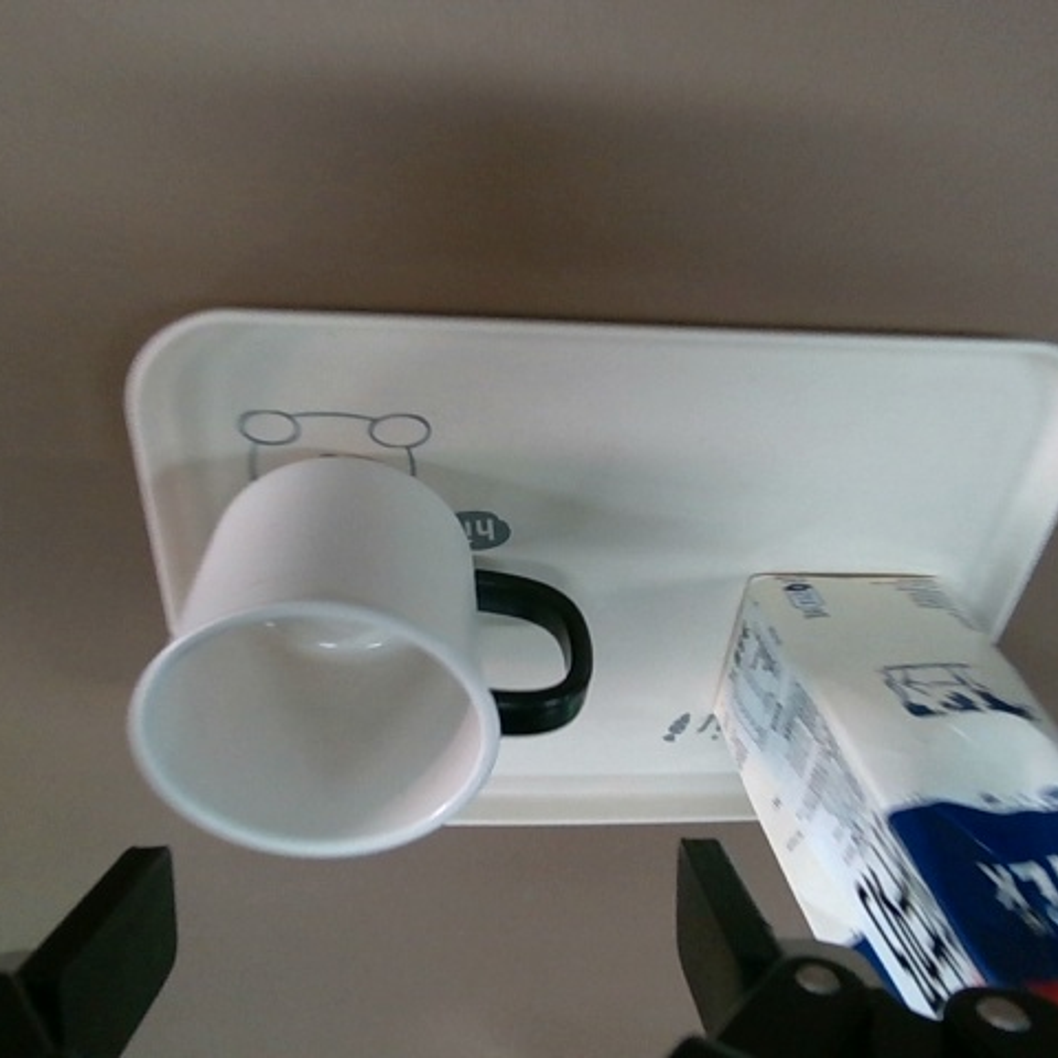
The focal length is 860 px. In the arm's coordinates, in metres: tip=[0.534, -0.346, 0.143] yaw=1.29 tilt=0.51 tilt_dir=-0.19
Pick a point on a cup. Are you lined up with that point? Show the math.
Cup: pixel (318, 715)
Where the gripper would land: (430, 616)
Error right in the image ≈ -0.041 m
Error up in the image ≈ -0.064 m
Image right, in the arm's axes = (cos(yaw), sin(yaw)) = (cos(1.29), sin(1.29)) = (0.277, 0.961)
Image up, in the arm's axes = (-sin(yaw), cos(yaw)) = (-0.961, 0.277)
Move = error right × image right + error up × image up = -0.041 × (0.277, 0.961) + (-0.064) × (-0.961, 0.277) = (0.050, -0.057) m
Target = tip + move = (0.534, -0.346) + (0.050, -0.057) = (0.584, -0.403) m
Distance to move = √(0.050² + (-0.057)²) = 0.076 m
Lined up (within 0.02 m)? 0.076 ≥ 0.02, so no
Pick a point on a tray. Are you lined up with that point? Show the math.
Tray: pixel (642, 468)
Where the gripper would land: (430, 616)
Error right in the image ≈ 0.071 m
Error up in the image ≈ 0.003 m
Image right, in the arm's axes = (cos(yaw), sin(yaw)) = (cos(1.29), sin(1.29)) = (0.277, 0.961)
Image up, in the arm's axes = (-sin(yaw), cos(yaw)) = (-0.961, 0.277)
Move = error right × image right + error up × image up = 0.071 × (0.277, 0.961) + 0.003 × (-0.961, 0.277) = (0.017, 0.069) m
Target = tip + move = (0.534, -0.346) + (0.017, 0.069) = (0.551, -0.277) m
Distance to move = √(0.017² + 0.069²) = 0.071 m
Lined up (within 0.02 m)? 0.071 ≥ 0.02, so no
